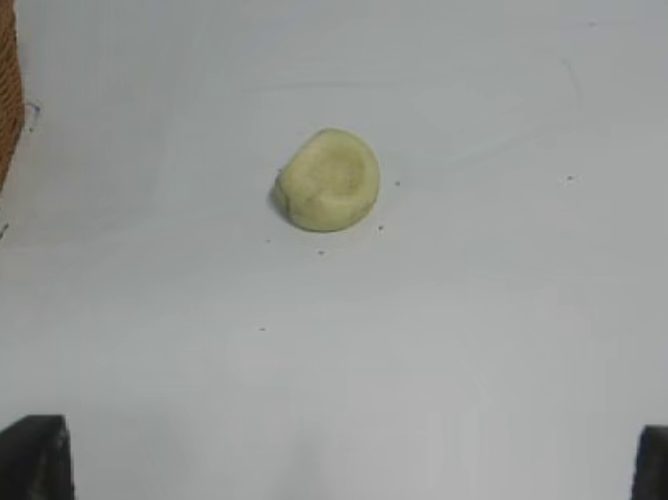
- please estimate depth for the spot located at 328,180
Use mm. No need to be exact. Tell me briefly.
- Roughly 475 mm from the viewpoint.
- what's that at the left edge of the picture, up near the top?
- it looks like part of a brown woven basket.
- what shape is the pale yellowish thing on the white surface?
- it's a roundish lump with a shallow dent in it.
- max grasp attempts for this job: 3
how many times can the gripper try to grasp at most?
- it can try at most 3 times.
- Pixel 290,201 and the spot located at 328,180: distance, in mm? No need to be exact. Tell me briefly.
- Just about 25 mm.
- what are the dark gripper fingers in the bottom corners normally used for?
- grabbing and holding things
